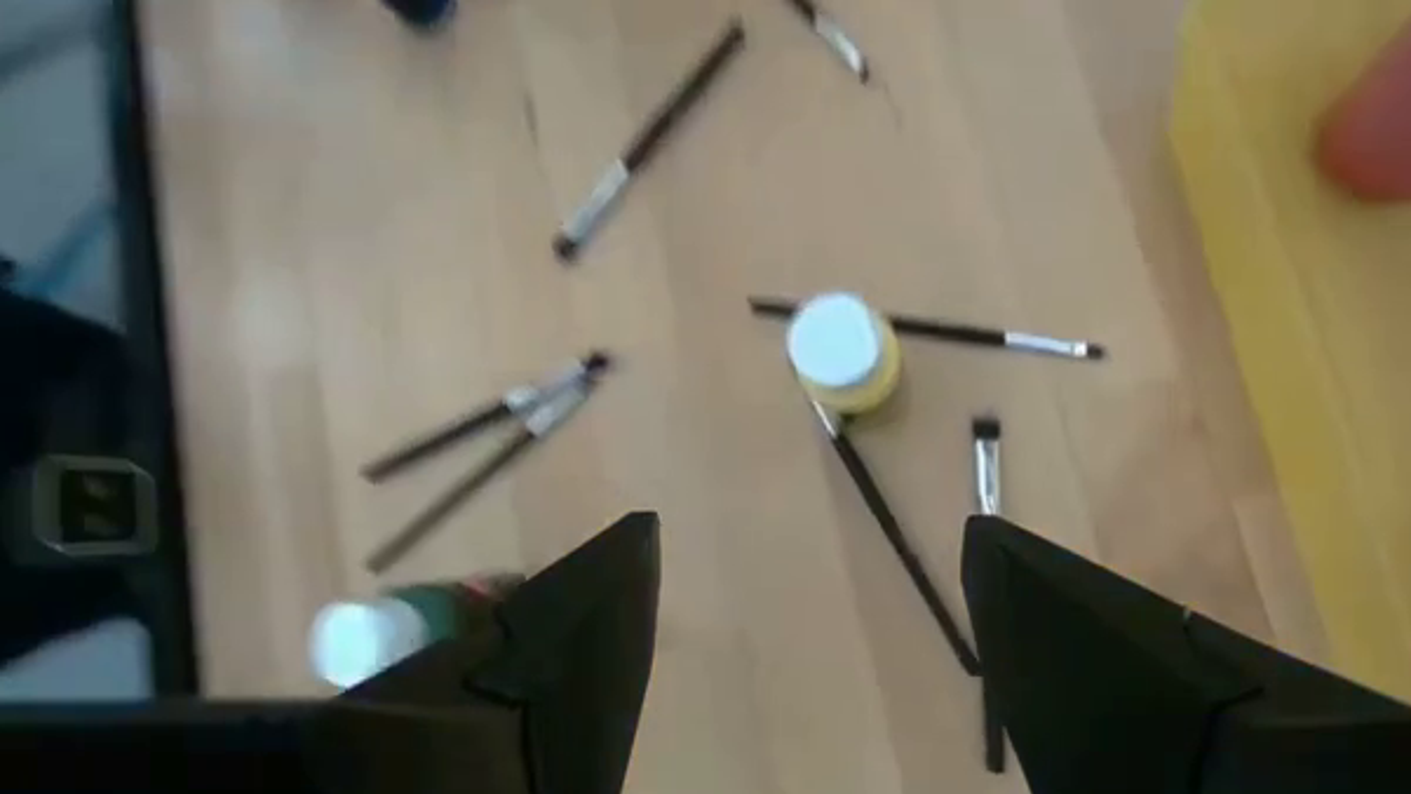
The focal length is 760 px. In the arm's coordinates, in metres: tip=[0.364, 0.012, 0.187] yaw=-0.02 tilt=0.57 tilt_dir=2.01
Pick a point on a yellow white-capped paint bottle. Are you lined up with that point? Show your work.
Yellow white-capped paint bottle: at (841, 341)
Going straight down, the gripper lands at: (911, 535)
Gap right in the image ≈ -0.012 m
Gap up in the image ≈ 0.054 m
Image right, in the arm's axes = (cos(yaw), sin(yaw)) = (cos(-0.02), sin(-0.02)) = (1.000, -0.020)
Image up, in the arm's axes = (-sin(yaw), cos(yaw)) = (0.020, 1.000)
Move = gap right × image right + gap up × image up = -0.012 × (1.000, -0.020) + 0.054 × (0.020, 1.000) = (-0.011, 0.054) m
Goal = tip + move = (0.364, 0.012) + (-0.011, 0.054) = (0.353, 0.066) m
Distance to move = √((-0.011)² + 0.054²) = 0.055 m
Lined up (within 0.02 m)? 0.055 ≥ 0.02, so no
